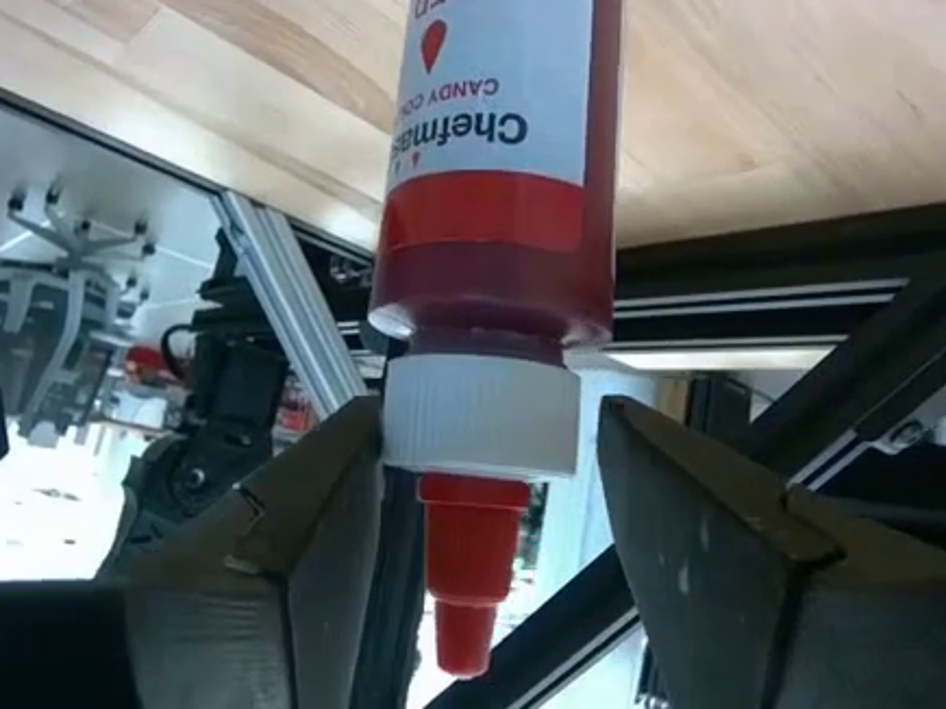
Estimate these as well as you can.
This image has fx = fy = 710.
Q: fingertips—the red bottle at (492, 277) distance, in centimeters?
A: 2.8 cm
